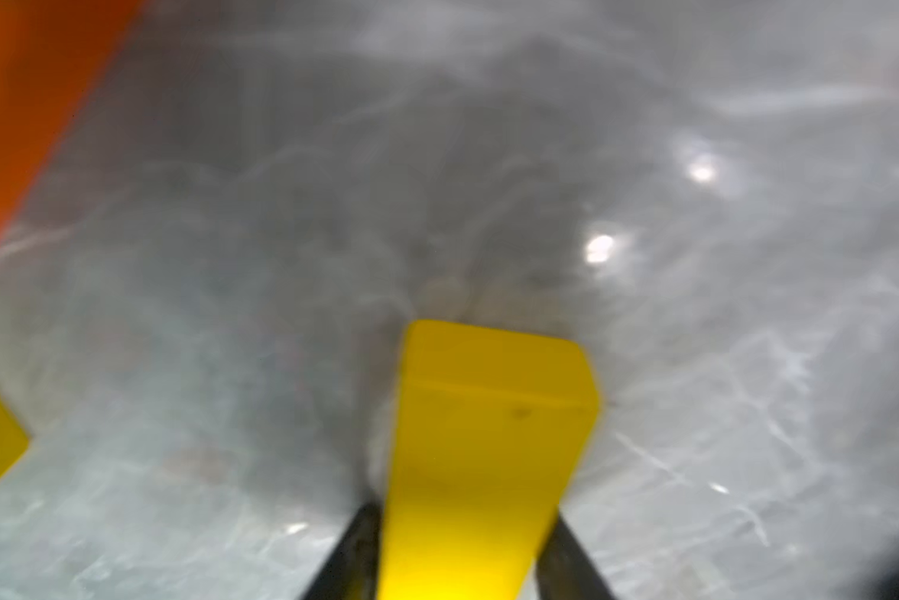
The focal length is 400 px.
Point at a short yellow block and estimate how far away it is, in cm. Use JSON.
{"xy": [499, 400], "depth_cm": 6.0}
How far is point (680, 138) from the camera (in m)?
0.05
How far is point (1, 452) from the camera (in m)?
0.08
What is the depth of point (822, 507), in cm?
9.2
